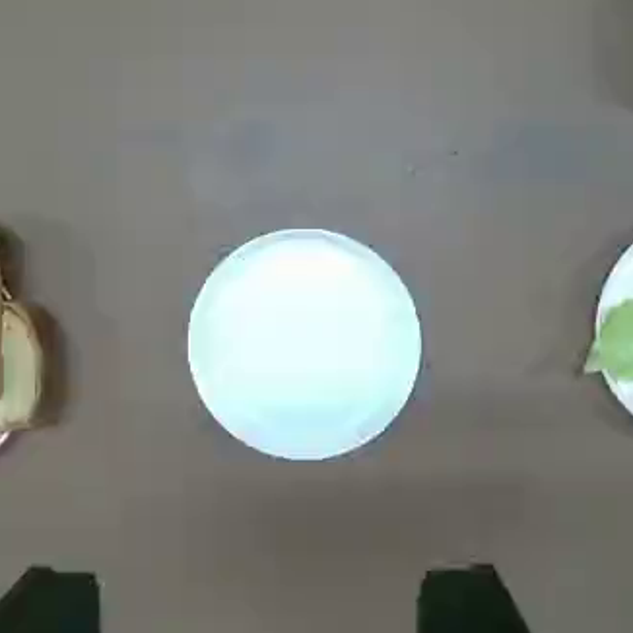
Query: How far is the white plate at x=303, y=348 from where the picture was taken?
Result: 61.2 cm
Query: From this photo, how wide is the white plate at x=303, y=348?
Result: 18.4 cm
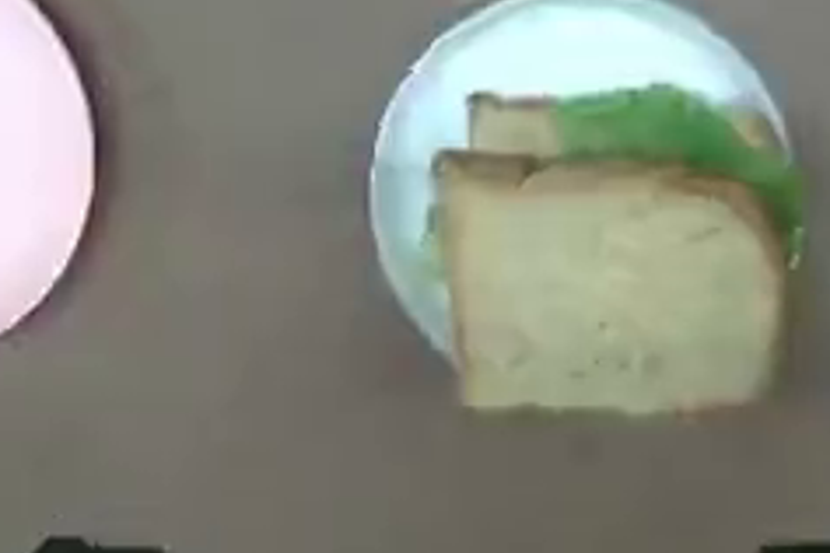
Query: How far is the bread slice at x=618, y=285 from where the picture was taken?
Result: 54.1 cm
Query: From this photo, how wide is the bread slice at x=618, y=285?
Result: 13.8 cm
